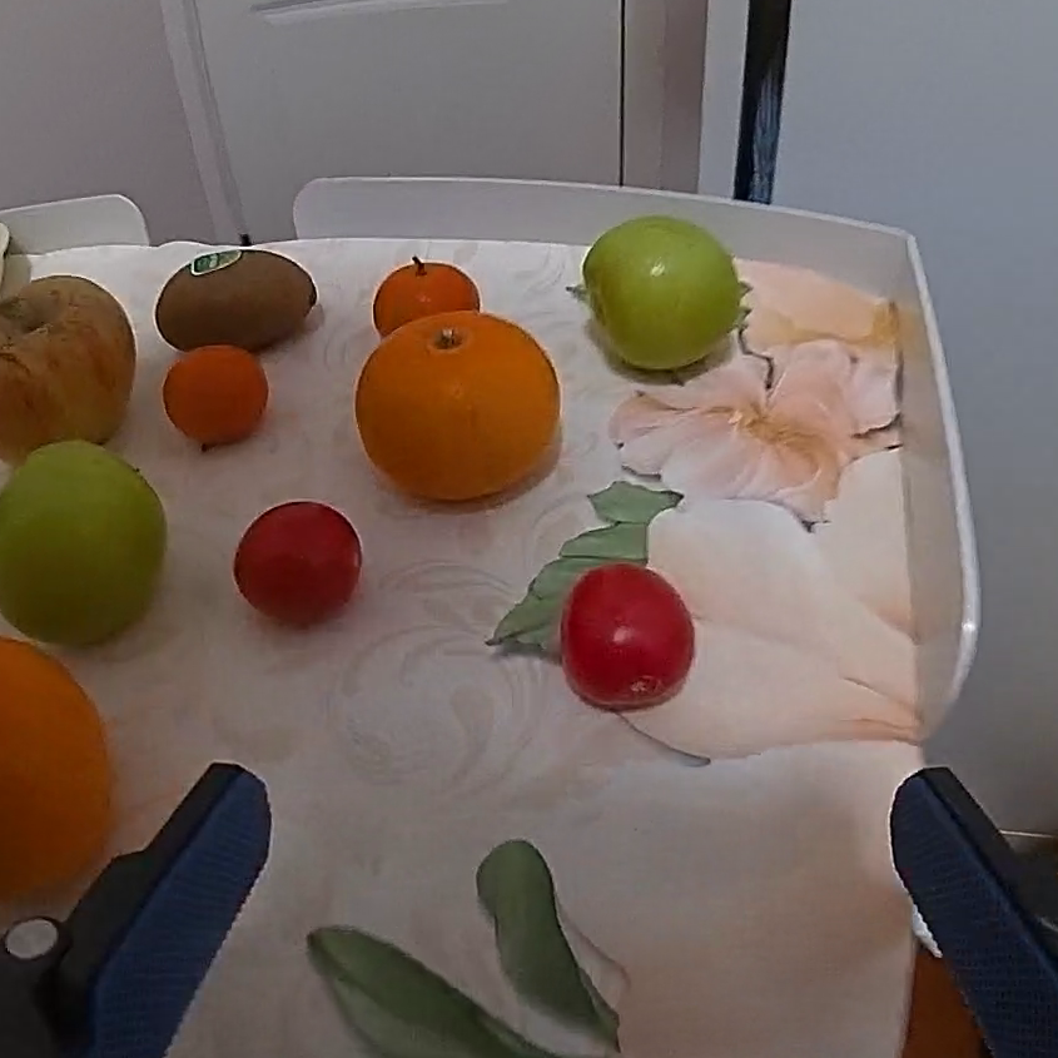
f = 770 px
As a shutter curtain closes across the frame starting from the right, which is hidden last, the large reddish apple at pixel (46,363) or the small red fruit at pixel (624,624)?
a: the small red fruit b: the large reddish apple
b
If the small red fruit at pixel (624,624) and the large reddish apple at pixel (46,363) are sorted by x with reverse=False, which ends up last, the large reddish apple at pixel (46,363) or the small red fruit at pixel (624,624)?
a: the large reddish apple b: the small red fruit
b
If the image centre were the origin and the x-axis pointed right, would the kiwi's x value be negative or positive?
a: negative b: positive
a
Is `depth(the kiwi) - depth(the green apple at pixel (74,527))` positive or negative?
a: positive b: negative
a
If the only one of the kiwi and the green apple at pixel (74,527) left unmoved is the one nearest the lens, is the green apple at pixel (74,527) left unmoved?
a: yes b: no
a
